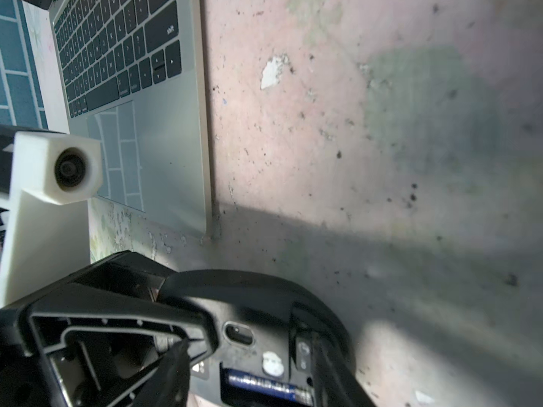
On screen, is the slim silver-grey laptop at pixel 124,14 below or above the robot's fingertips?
Above.
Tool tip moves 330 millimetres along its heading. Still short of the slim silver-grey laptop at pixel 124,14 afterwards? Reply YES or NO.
NO.
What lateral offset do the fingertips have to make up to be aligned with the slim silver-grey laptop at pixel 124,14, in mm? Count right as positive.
-89
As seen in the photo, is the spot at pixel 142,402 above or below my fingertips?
Below.
